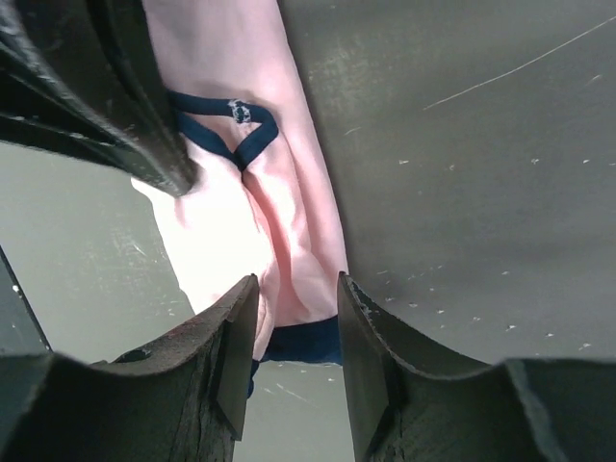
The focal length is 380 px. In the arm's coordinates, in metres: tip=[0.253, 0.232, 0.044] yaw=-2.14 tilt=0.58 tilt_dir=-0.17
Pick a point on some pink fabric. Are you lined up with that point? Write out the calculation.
Pink fabric: at (268, 223)
Going straight down, the gripper lands at: (303, 277)
Error right in the picture ≈ -0.016 m
Error up in the picture ≈ 0.021 m
Picture right, in the arm's axes = (cos(yaw), sin(yaw)) = (cos(-2.14), sin(-2.14)) = (-0.539, -0.842)
Picture up, in the arm's axes = (-sin(yaw), cos(yaw)) = (0.842, -0.539)
Move = error right * picture right + error up * picture up = -0.016 * (-0.539, -0.842) + 0.021 * (0.842, -0.539) = (0.026, 0.002) m
Target = tip + move = (0.253, 0.232) + (0.026, 0.002) = (0.279, 0.234) m
Distance to move = sqrt(0.026^2 + 0.002^2) = 0.026 m
Lined up (within 0.02 m)? 0.026 >= 0.02, so no
